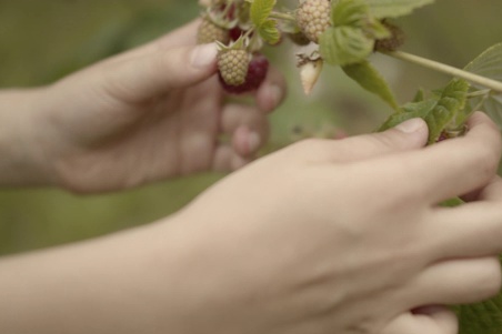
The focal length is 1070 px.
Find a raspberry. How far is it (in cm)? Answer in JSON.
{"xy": [250, 76], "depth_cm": 40.3}
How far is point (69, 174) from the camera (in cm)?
50.4
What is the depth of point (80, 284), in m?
0.32
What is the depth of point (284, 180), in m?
0.32
